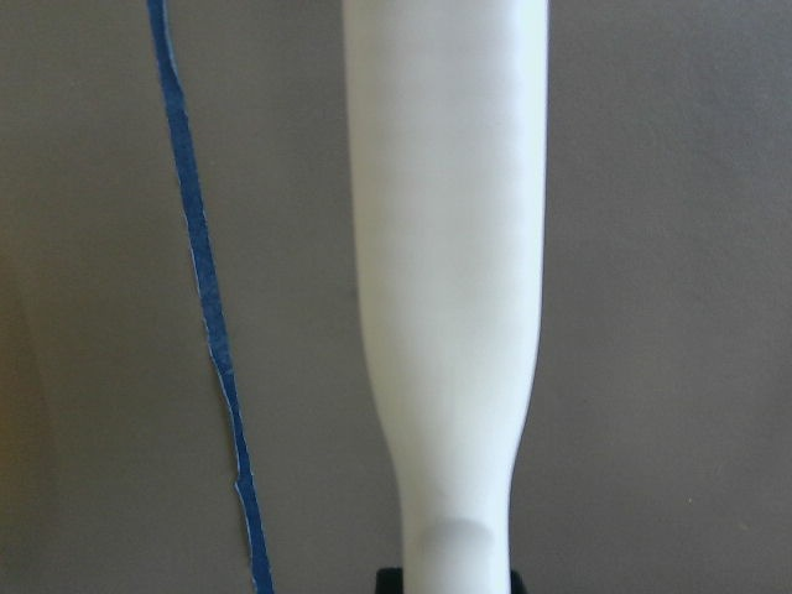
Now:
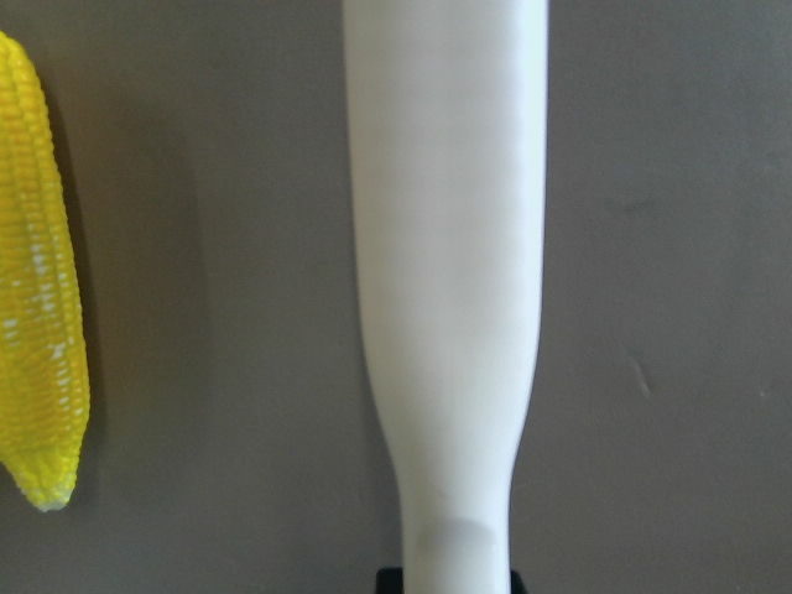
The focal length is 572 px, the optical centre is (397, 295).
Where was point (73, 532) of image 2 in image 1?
out of view
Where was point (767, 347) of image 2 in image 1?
hidden
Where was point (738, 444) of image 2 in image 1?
hidden
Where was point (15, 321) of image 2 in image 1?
out of view
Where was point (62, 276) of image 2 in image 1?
out of view
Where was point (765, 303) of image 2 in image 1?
hidden
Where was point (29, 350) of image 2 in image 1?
out of view
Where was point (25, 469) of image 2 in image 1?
out of view
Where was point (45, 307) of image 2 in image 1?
out of view
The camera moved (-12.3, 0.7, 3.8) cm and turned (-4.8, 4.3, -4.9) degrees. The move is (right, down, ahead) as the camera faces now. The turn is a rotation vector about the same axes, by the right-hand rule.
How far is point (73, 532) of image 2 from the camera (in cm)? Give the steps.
Same point in image 1: out of view, so can't triangulate
Depth by eye ≈ 27.5 cm
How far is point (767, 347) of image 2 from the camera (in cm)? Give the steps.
Same point in image 1: hidden, so can't triangulate
Depth by eye ≈ 22.2 cm
